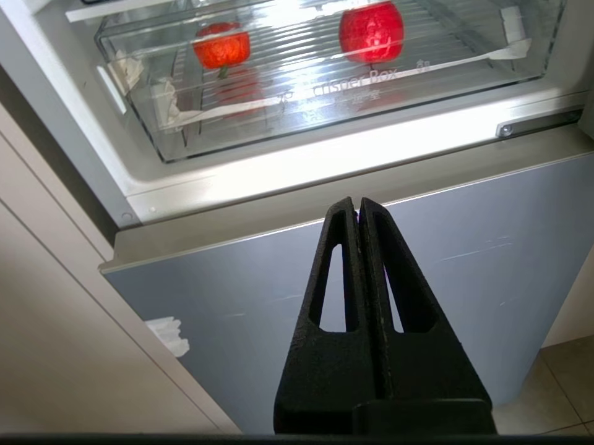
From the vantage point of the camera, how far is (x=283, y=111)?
1.549ft

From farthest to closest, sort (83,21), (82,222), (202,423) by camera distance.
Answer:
(202,423) > (82,222) > (83,21)

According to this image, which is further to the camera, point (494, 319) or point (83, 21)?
point (494, 319)

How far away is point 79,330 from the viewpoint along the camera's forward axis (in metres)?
0.652

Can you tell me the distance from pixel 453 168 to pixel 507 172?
59 millimetres

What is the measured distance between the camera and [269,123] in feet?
1.535

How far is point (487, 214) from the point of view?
47.8 cm

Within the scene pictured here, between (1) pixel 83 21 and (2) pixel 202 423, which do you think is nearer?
(1) pixel 83 21

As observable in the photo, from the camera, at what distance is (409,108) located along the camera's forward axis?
460mm

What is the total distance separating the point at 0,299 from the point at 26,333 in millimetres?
86

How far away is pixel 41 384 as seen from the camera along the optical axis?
73.5 cm

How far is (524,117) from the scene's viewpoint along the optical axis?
1.510 ft

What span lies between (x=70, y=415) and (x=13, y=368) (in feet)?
0.654

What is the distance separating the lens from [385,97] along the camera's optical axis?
1.520ft

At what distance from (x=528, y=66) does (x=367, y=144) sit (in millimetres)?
202

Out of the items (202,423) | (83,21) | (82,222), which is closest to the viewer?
(83,21)

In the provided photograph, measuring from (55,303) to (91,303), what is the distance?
46 millimetres

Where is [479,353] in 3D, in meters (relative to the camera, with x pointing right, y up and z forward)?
(0.336, -0.242, 0.717)

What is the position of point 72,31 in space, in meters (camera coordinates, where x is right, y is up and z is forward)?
(-0.195, 0.167, 0.361)

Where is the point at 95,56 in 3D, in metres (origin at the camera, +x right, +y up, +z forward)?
(-0.188, 0.156, 0.387)

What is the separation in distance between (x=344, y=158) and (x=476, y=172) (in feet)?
0.506

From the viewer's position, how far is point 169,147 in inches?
18.23

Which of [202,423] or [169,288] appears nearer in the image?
[169,288]
